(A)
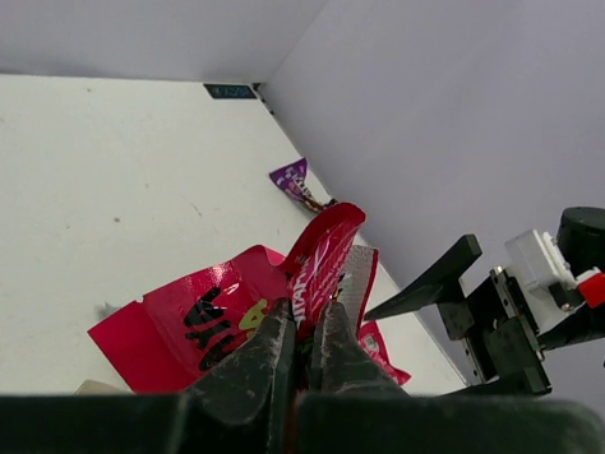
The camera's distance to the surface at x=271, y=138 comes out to 86.6 cm.
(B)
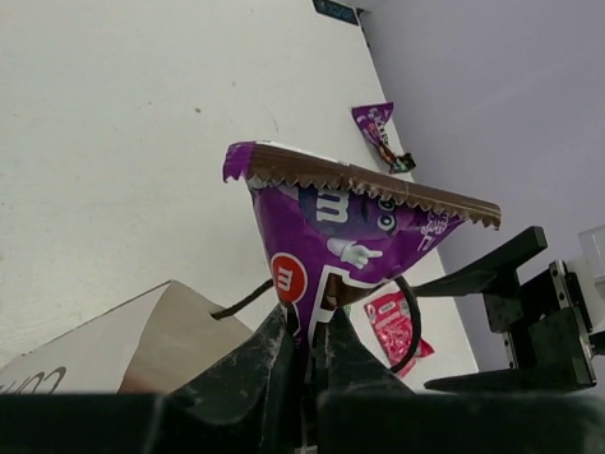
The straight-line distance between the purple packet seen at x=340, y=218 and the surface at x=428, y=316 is 65.4 cm.
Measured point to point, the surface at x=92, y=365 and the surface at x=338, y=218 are 15.1 cm apart.
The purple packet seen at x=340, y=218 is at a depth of 11.7 cm.
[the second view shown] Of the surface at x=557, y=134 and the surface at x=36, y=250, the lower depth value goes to the surface at x=36, y=250.
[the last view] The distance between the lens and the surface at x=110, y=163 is 46.2 cm.
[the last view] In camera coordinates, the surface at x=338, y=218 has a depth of 11.7 cm.
